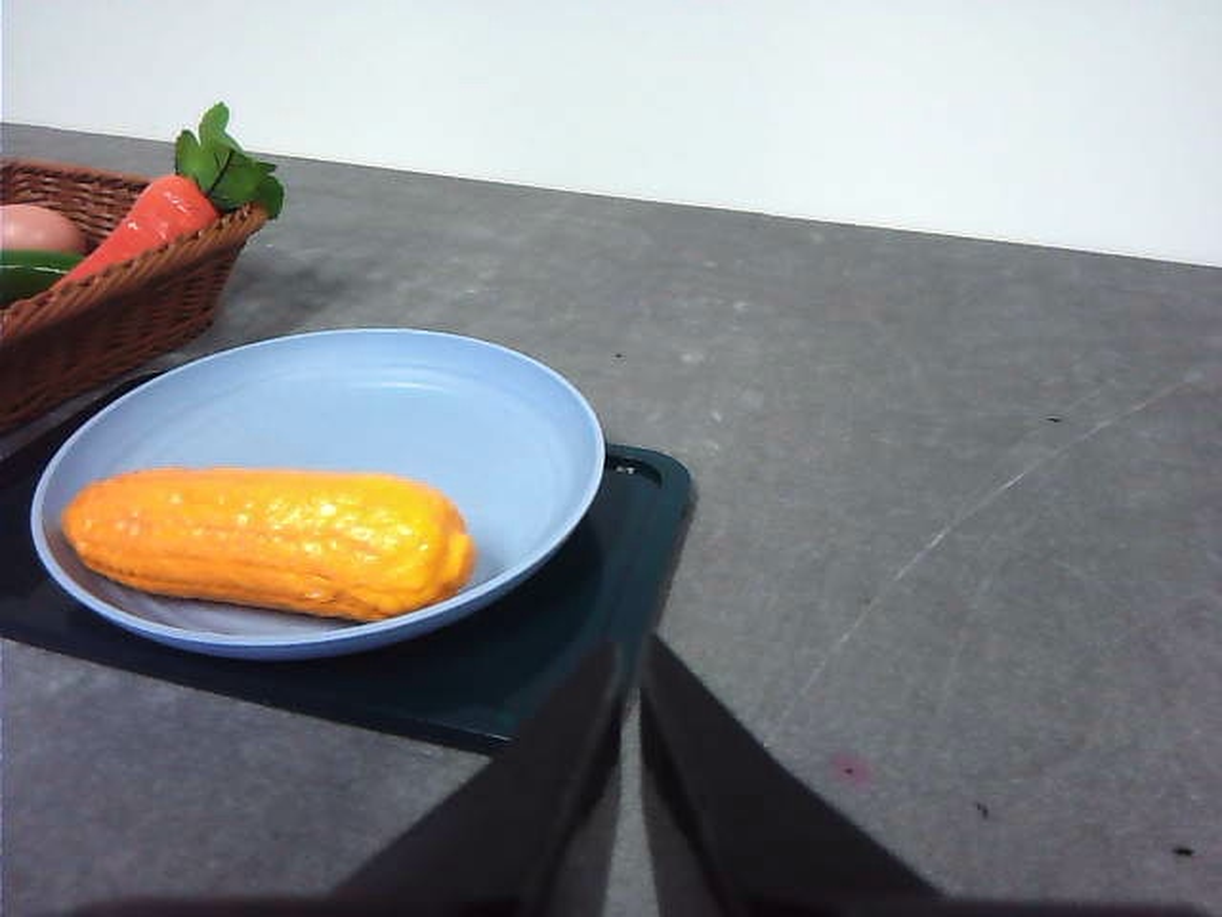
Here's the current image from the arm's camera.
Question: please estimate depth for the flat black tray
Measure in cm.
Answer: About 29.1 centimeters

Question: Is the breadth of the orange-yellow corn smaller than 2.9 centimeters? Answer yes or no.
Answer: No

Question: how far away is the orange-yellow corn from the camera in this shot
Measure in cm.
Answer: About 26.3 centimeters

